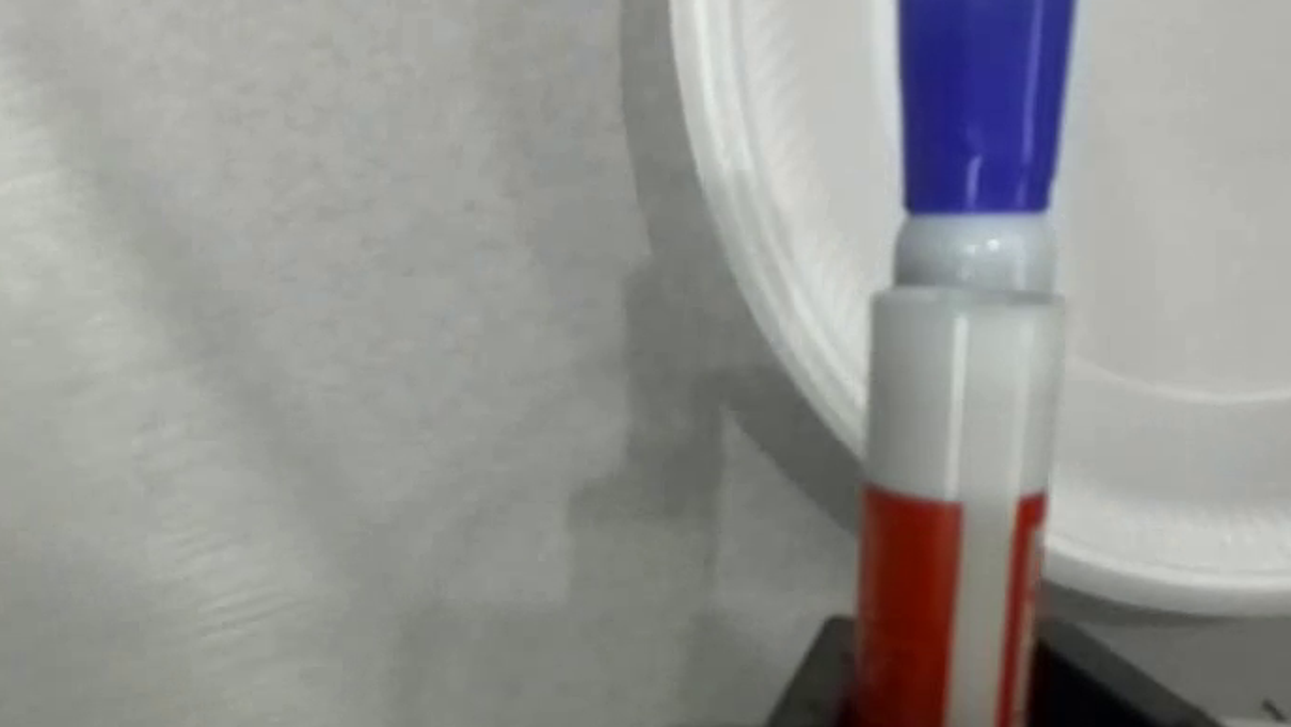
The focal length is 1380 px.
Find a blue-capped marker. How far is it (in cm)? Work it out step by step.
Pixel: (985, 104)
Endpoints: (866, 450), (1052, 459)
Size in pixels = √((1052 - 866)² + (459 - 450)²) = 186 px
Physical size ≈ 1.8 cm
Distance = focal length · physical size / size in pixels = 1380 · 1.8 / 186 = 13.4 cm
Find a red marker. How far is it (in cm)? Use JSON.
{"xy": [917, 669], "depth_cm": 13.9}
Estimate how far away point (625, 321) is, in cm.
25.0
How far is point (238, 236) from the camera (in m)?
0.237
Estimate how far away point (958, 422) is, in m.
0.131
